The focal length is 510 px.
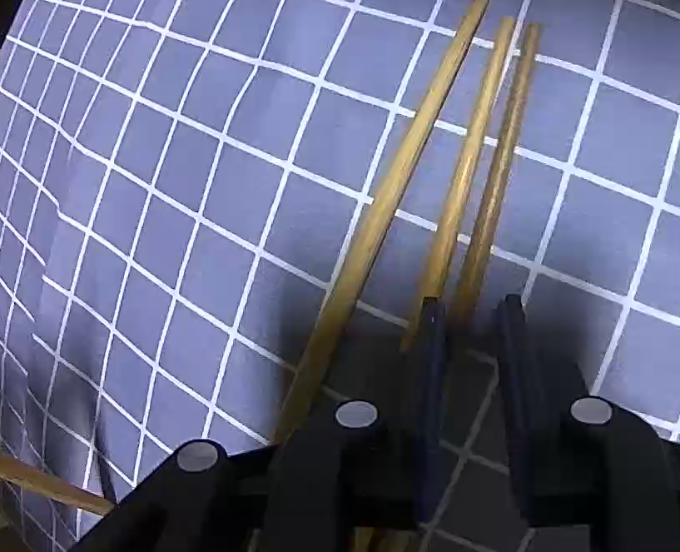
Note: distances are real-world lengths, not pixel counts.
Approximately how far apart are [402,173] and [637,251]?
0.066m

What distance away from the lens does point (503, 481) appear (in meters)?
0.128

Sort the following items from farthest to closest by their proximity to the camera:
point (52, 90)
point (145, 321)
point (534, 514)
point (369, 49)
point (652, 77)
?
point (52, 90)
point (145, 321)
point (369, 49)
point (652, 77)
point (534, 514)

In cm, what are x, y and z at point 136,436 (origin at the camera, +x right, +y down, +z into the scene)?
(-8.0, 6.2, 17.9)

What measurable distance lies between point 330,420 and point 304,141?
0.305 feet

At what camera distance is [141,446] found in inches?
7.02

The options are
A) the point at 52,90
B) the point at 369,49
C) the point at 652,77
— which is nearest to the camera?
the point at 652,77

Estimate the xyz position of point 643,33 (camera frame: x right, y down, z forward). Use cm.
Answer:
(8.2, -6.6, 11.1)

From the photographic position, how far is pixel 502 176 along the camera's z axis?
127 millimetres

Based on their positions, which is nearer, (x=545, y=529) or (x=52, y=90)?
(x=545, y=529)

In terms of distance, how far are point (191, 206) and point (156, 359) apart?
5.5cm

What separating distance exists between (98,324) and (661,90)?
20.8 cm

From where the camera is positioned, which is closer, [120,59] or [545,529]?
[545,529]

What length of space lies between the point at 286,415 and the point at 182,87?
0.116 metres

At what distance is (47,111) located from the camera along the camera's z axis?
20.8 centimetres

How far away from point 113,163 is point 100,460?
4.67 inches

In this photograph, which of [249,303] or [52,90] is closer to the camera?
[249,303]

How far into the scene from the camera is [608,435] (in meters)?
0.071

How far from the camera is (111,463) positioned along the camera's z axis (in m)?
0.186

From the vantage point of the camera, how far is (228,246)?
161 millimetres

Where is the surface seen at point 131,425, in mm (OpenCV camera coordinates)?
(-81, 58, 180)

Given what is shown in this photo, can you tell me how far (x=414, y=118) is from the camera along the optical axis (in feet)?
0.446

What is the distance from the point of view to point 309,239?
5.89 inches
